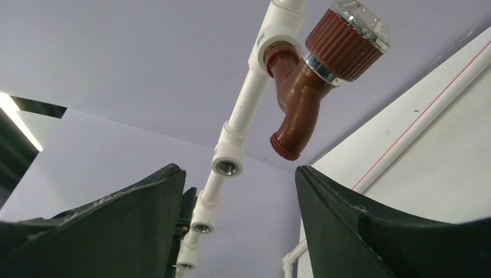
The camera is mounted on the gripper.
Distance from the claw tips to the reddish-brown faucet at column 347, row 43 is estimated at 8.9 centimeters.
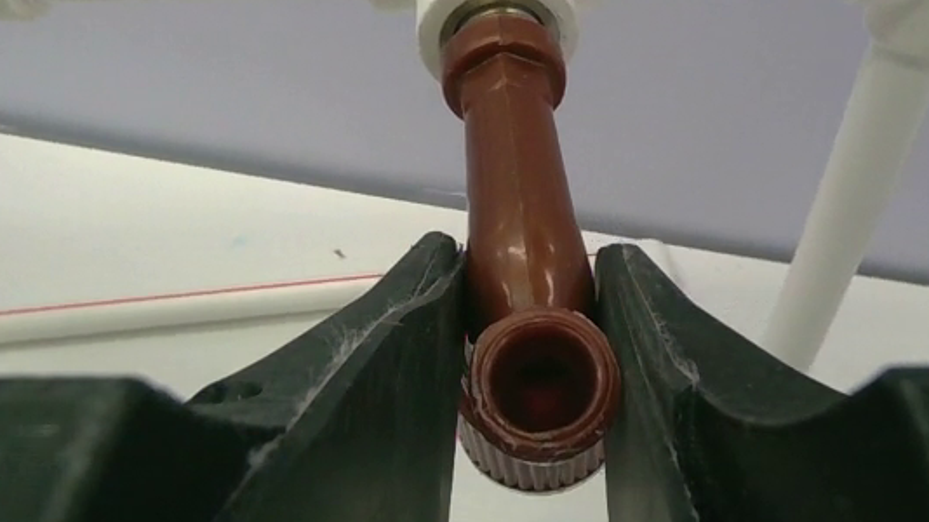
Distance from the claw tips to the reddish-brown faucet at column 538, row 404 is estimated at 4.5 centimeters.
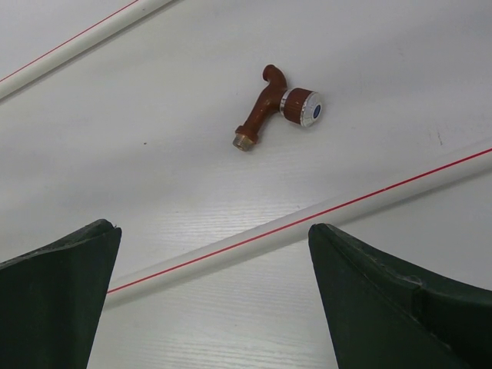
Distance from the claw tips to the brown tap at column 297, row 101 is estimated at 24.4 centimeters.
